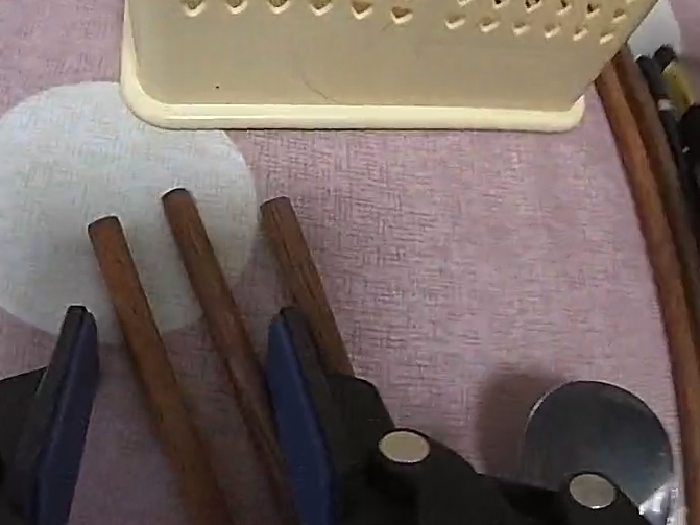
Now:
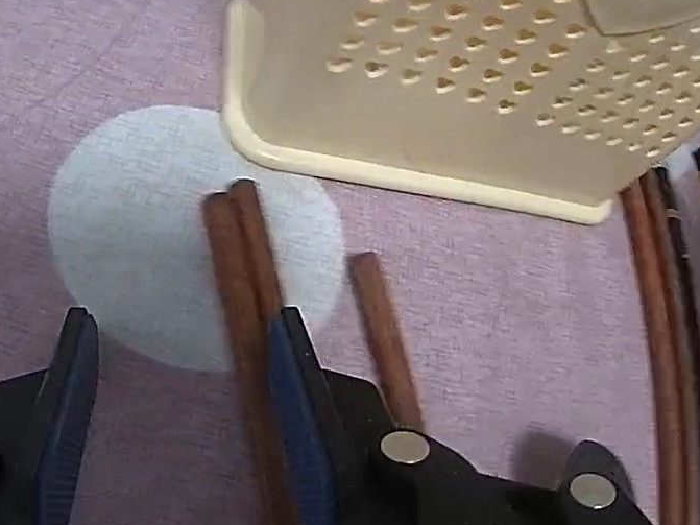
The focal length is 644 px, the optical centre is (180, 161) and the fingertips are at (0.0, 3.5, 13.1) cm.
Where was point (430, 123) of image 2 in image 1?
[324, 50]
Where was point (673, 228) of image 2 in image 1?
[666, 121]
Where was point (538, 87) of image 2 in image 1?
out of view
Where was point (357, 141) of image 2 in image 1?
[253, 84]
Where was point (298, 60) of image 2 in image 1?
[158, 11]
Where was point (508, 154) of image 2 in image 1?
[430, 68]
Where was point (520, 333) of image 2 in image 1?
[479, 263]
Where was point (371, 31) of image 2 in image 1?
out of view
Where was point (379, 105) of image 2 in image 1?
[259, 42]
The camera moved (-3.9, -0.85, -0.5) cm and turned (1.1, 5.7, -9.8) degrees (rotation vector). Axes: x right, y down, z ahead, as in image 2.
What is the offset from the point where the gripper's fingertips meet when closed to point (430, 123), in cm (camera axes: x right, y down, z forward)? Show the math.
Same point in image 1: (324, 50)
Lens distortion: small
Without the rotation = (324, 50) rotated by (-1.1, -5.7, 9.8) degrees = (273, 85)
Parallax in x = 273 − 430 = -157 px
Pixels from centre = 273 − 180 = 93 px
Depth = (focal length × move right − pixels from centre × move ahead) / parallax = (644 × (-3.9) − 93 × (-0.5)) / (-157) = (-2511.6 − (-46.5)) / (-157) = -2465.1 / (-157) = 15.7 cm
Right of the camera ≈ 6.4 cm
Down from the camera ≈ -1.0 cm
Offset = (right, down, depth) − fingertips = (6.4, -1.0, 15.7) − (0.0, 3.5, 13.1) = (6.4, -4.5, 2.6) cm
Between the fingers? no
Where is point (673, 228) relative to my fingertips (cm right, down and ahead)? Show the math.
Same point in image 1: (666, 121)
Lens distortion: too large to triangulate
Depth ≈ 17.6 cm
Right of the camera ≈ 17.3 cm
Down from the camera ≈ 2.3 cm
Offset = (right, down, depth) − fingertips = (17.3, 2.3, 17.6) − (0.0, 3.5, 13.1) = (17.3, -1.2, 4.5) cm
Between the fingers? no
